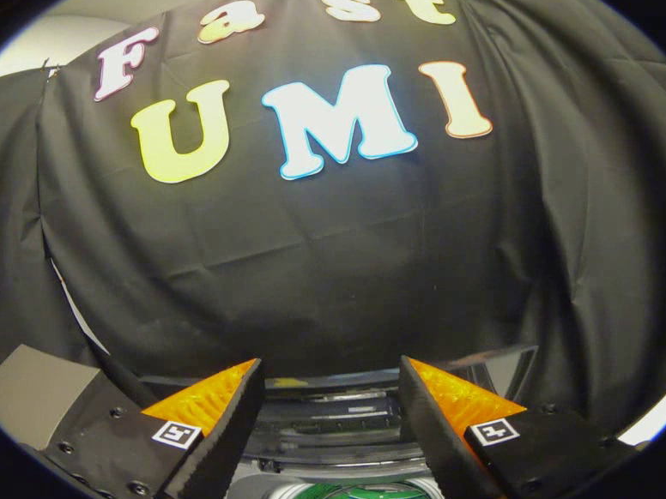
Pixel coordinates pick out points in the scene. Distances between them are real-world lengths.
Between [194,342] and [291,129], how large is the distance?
805mm

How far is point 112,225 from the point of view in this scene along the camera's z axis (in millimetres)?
667

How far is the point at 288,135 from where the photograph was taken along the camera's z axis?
2.204 ft

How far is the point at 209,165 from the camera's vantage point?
0.685 metres

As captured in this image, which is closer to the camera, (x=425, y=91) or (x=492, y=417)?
(x=492, y=417)

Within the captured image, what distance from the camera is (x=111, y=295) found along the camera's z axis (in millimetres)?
698

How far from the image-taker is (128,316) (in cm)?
73.1

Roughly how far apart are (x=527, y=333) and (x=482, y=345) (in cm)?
18.5

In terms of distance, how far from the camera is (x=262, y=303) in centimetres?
76.7

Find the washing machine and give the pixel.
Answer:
(329,431)

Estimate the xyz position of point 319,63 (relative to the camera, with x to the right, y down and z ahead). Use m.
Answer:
(-0.038, -0.594, 0.613)

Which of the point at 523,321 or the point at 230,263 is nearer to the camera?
the point at 230,263

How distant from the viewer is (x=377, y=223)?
73.5 cm

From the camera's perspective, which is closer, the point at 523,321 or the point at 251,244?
the point at 251,244

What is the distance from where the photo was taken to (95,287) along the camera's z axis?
2.199ft

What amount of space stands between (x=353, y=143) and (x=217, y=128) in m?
0.376

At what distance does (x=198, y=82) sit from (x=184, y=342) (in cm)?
94.2

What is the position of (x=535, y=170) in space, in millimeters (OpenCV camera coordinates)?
(587, -269, 633)

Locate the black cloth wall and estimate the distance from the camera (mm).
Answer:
(329,277), 759 mm
